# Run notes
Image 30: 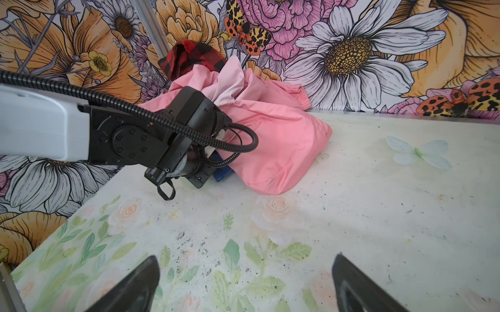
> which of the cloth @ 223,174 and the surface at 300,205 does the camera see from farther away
the cloth @ 223,174
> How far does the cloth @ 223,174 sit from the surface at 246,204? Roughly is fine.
100 mm
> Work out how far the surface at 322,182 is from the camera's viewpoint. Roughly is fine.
373 mm
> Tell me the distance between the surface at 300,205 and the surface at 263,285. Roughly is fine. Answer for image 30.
152 mm
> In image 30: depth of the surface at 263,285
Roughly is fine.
282 mm
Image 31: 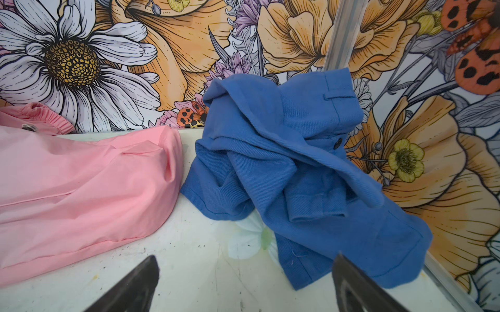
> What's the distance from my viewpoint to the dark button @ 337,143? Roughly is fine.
301 mm
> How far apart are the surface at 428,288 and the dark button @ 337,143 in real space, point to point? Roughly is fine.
197 mm
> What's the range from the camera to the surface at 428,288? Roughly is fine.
183 mm
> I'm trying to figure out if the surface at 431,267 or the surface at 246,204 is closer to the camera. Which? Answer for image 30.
the surface at 431,267
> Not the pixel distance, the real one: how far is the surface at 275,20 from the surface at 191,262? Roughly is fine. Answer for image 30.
578 mm
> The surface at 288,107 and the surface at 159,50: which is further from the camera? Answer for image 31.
the surface at 159,50
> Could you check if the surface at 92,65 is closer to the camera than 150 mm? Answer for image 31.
no
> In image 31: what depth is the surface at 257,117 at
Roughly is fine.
189 mm
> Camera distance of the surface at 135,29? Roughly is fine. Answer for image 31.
342 mm
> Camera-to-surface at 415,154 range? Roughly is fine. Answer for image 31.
272 mm
